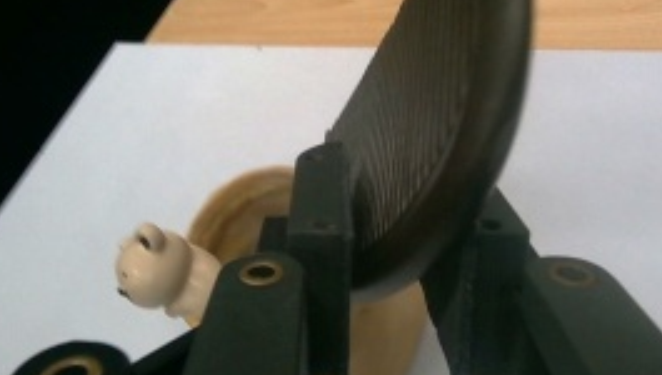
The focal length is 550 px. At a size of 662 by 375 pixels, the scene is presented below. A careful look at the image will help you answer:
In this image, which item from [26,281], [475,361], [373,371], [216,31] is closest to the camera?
[475,361]

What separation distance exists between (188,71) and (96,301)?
7.31 inches

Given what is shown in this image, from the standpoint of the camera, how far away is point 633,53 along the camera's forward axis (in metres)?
0.239

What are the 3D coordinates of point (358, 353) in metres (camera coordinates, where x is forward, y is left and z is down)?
(0.185, -0.009, 0.056)

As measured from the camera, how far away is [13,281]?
39.7 centimetres

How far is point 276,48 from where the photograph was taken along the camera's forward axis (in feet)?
1.256

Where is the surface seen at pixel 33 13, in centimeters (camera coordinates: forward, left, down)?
(103.5, 57.7, -33.8)

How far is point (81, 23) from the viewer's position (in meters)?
1.110

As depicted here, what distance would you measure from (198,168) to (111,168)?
3.68 inches

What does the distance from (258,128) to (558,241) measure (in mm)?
199

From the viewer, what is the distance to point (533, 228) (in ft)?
0.734

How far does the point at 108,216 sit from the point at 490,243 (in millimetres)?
351

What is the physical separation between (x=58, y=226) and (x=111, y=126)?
0.293 feet

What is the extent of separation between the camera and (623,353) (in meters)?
0.058

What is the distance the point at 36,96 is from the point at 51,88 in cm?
3.4

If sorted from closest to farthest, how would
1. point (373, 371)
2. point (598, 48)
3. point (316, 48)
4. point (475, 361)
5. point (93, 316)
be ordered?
point (475, 361)
point (373, 371)
point (598, 48)
point (93, 316)
point (316, 48)

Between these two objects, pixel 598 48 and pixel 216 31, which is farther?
pixel 216 31

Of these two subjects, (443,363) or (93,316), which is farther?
(93,316)

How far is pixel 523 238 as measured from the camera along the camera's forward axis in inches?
3.01

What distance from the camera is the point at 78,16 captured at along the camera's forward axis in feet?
3.623

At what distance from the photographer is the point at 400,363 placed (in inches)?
8.09

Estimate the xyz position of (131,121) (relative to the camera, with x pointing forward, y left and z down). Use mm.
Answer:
(429, 158, -53)

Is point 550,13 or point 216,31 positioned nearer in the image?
point 550,13
